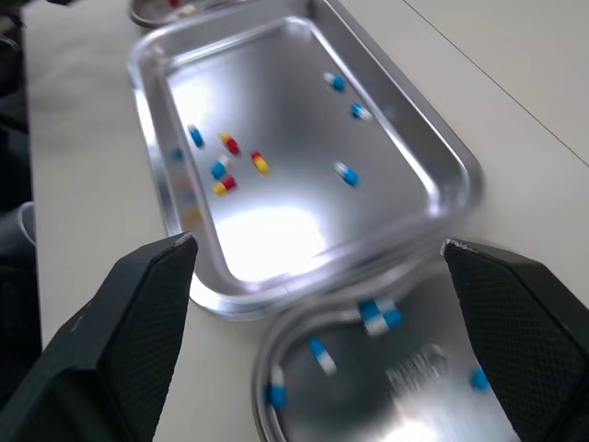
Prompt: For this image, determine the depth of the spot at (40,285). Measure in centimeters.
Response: 25.7 centimeters

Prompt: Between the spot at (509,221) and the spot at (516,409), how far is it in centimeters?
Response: 19.1 centimeters

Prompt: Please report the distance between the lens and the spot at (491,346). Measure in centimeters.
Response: 7.9 centimeters

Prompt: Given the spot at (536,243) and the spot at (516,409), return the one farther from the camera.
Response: the spot at (536,243)

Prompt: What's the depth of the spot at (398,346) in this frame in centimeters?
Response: 20.6 centimeters

